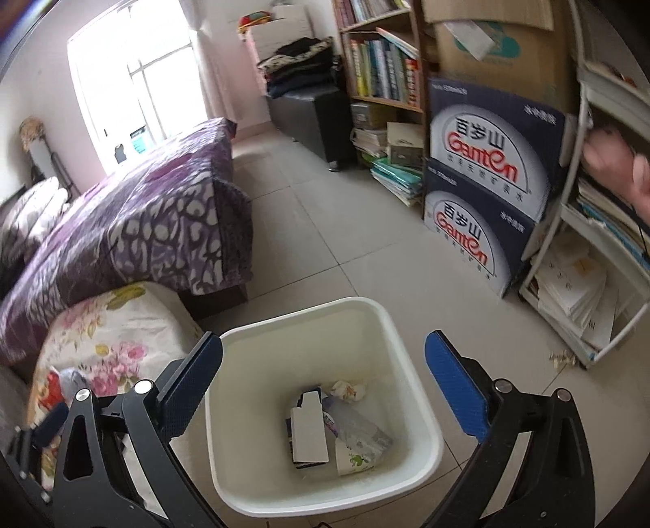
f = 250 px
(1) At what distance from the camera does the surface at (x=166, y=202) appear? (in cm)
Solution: About 43.6 cm.
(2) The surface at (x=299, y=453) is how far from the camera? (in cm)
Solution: About 33.2 cm.
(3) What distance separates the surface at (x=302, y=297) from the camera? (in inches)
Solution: About 26.0 in.
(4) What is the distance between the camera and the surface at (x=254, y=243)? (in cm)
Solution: About 86.6 cm.
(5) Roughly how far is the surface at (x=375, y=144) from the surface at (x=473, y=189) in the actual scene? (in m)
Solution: About 0.504 m.
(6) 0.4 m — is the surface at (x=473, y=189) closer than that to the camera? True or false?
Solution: False.
